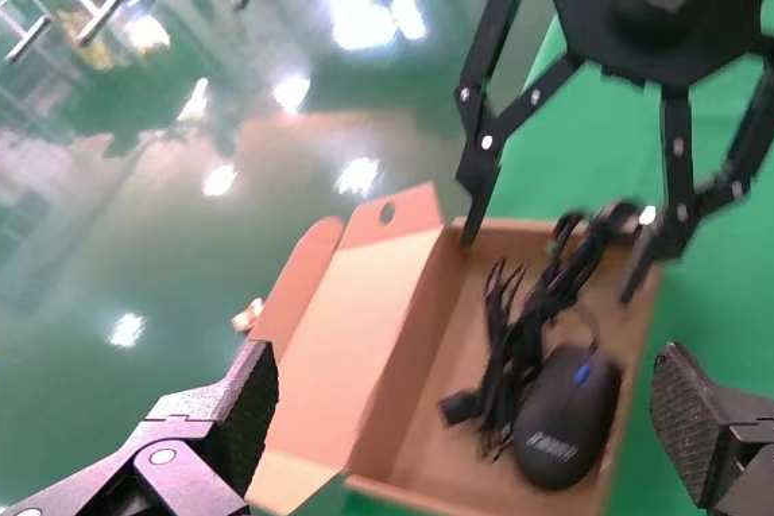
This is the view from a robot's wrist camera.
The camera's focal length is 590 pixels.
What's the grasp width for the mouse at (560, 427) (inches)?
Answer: approx. 2.4 in
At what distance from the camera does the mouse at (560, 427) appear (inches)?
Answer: approx. 15.3 in
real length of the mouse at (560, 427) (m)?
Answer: approx. 0.102 m
